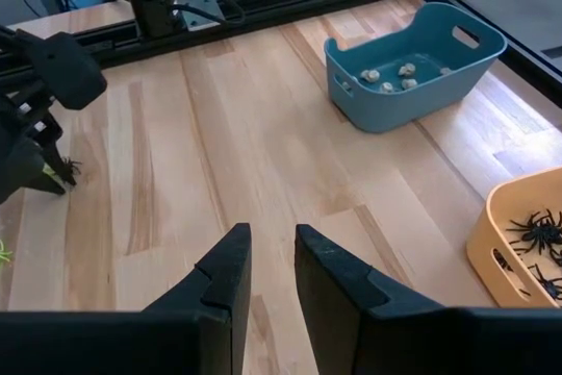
Please state the horizontal and vertical adjustment that aligns the gripper's axis with the blue tray located at (x=426, y=46). Answer in millimeters. A rough figure will do. -> right 191, then up 69
What forward distance along the gripper's axis separates the fingertips from the orange tray located at (x=547, y=189), in millimeters? A rough figure will do. Number only. -> 128
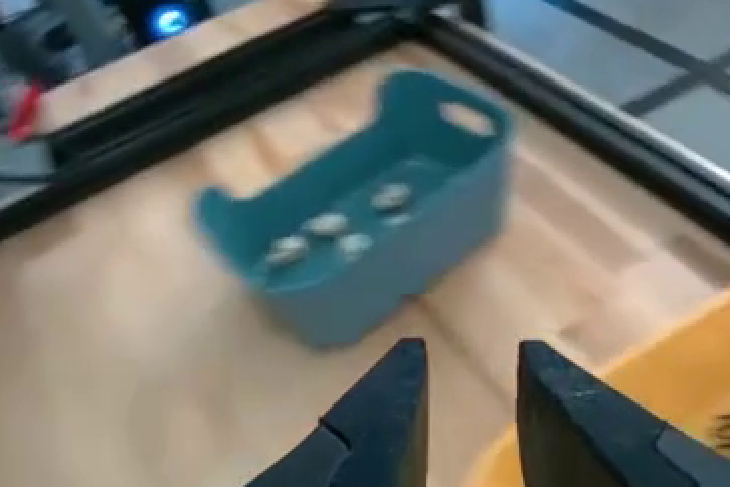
What forward distance along the gripper's axis separates the fingertips from the blue tray located at (x=330, y=290), in millimeters? A rough figure will do. Number only. -> 162
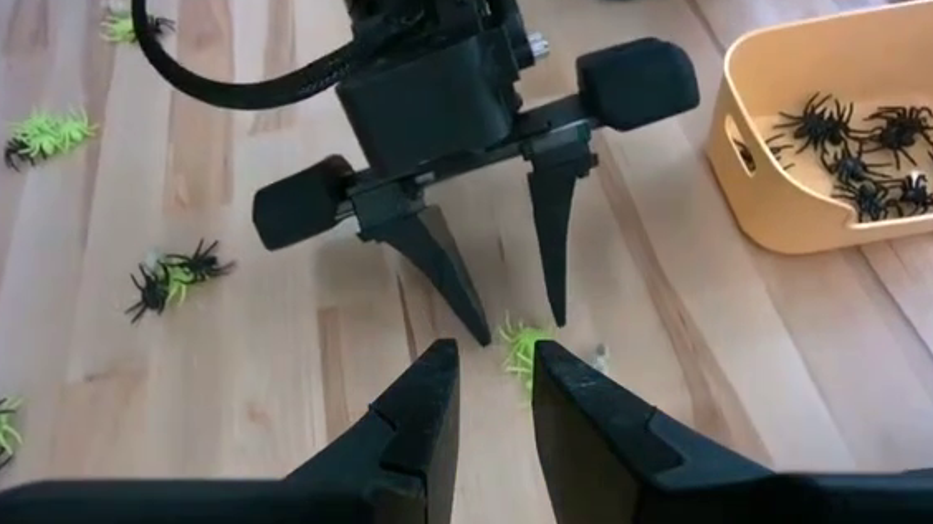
What forward distance along the gripper's axis separates the fingertips from the green spider located at (x=518, y=334), in millimeters? A rough figure will do. Number only. -> 138
